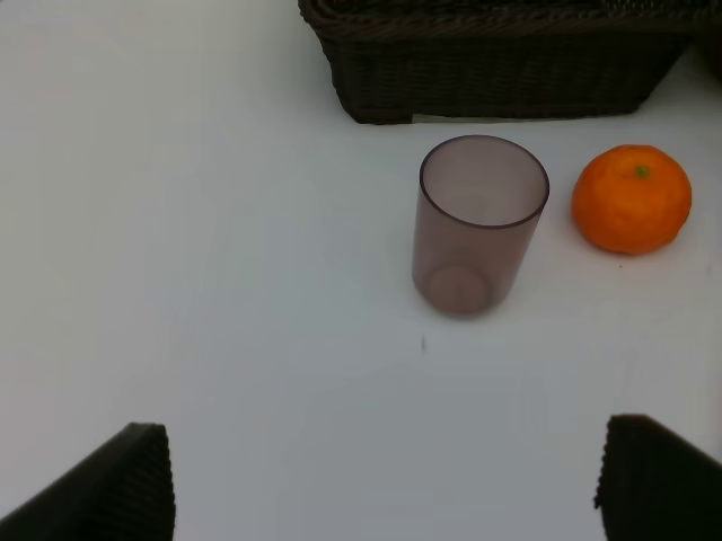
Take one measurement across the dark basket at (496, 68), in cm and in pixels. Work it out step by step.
Physical span ≈ 24.0 cm
Edges: (328, 62), (675, 62)
Span in the image = 675 - 328 = 347 px
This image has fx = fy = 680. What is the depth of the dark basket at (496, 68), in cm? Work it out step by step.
Depth = focal length × physical span / span in the image = 680 × 24.0 / 347 = 47.0 cm
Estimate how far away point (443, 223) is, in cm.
36.4
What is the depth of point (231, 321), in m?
0.430
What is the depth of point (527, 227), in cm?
35.9
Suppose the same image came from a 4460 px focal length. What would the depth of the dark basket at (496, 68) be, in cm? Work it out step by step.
Depth = focal length × physical span / span in the image = 4460 × 24.0 / 347 = 308.5 cm
